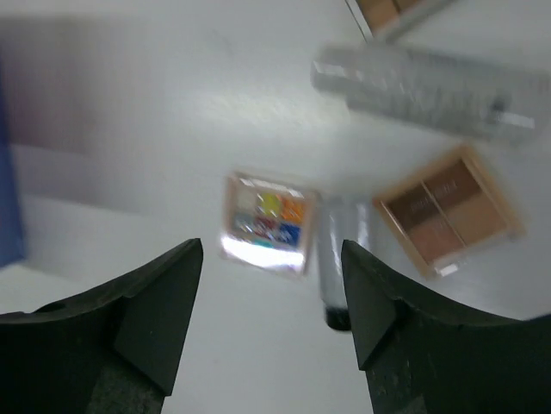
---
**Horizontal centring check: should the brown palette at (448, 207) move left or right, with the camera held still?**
left

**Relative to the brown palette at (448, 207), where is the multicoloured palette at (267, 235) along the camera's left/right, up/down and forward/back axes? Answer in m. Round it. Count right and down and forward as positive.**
[-0.12, +0.02, +0.05]

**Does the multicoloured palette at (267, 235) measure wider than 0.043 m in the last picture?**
Yes

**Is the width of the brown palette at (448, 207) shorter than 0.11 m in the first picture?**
Yes

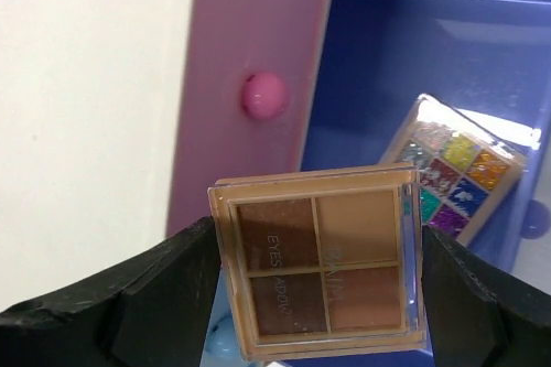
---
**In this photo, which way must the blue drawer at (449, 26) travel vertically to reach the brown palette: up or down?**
down

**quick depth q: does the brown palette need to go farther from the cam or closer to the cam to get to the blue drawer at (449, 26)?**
farther

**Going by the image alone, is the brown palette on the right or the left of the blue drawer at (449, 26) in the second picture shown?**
left

